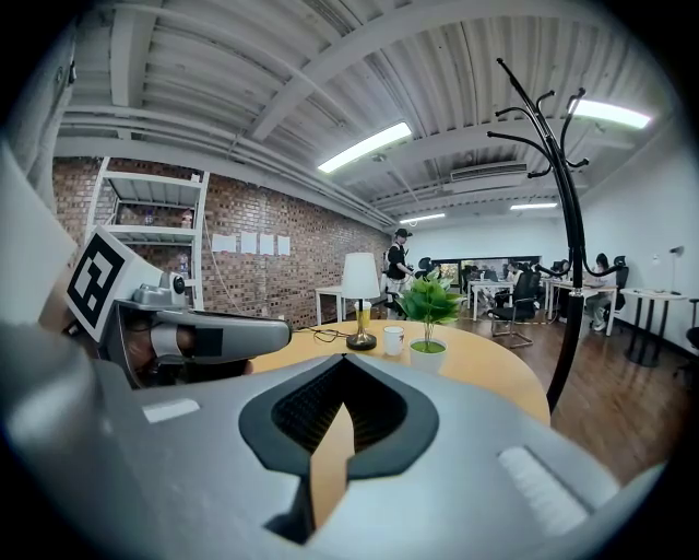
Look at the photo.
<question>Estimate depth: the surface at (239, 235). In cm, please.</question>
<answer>189.9 centimetres</answer>
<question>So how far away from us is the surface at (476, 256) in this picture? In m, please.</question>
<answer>4.073 metres</answer>
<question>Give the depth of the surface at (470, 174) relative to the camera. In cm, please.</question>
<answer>218.0 centimetres</answer>
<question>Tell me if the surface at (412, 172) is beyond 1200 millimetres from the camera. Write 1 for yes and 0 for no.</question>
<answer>1</answer>
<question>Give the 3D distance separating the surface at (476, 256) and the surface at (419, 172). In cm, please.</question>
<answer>302.3 centimetres</answer>
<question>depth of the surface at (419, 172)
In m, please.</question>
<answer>2.782 metres</answer>
